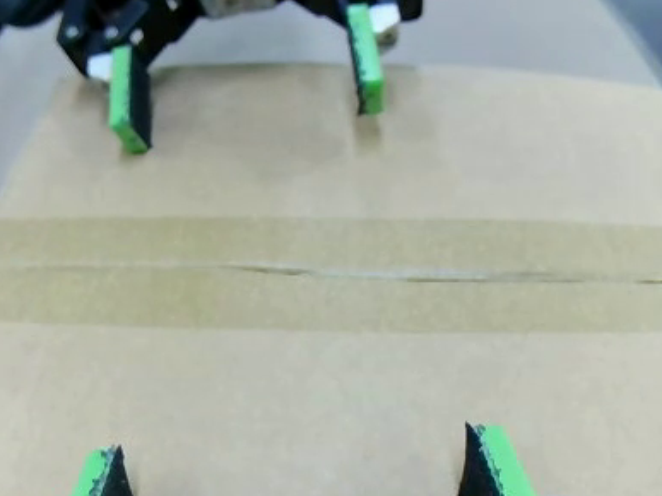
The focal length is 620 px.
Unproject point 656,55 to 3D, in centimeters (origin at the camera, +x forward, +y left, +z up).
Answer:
(204.4, -121.4, 73.3)

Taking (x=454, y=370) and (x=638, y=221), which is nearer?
(x=454, y=370)

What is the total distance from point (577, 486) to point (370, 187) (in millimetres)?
122

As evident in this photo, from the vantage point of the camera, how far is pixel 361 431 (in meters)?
0.153

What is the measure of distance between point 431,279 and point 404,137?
2.74 inches

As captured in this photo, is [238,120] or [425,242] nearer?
[425,242]

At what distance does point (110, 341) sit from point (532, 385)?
0.395 feet

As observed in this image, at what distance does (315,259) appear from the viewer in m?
0.196

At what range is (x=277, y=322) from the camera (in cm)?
17.8

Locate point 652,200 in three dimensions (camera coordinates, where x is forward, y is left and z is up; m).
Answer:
(0.214, -0.121, 0.020)

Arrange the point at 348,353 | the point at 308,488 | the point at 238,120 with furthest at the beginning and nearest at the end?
the point at 238,120 → the point at 348,353 → the point at 308,488

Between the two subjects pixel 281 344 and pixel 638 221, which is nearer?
pixel 281 344

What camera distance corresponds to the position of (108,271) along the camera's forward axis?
0.193 m

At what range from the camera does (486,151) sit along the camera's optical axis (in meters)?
0.233

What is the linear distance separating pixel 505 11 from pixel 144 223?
0.459m

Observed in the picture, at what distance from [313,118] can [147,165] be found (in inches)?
2.63

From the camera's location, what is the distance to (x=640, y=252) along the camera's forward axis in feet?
0.646

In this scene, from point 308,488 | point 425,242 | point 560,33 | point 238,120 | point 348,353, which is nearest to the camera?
point 308,488

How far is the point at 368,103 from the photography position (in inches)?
8.88

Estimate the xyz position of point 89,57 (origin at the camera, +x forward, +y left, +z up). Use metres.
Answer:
(0.231, 0.095, 0.079)

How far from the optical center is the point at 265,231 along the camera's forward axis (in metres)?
0.204

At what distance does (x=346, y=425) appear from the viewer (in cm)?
15.4

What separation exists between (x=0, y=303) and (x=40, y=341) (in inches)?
1.01
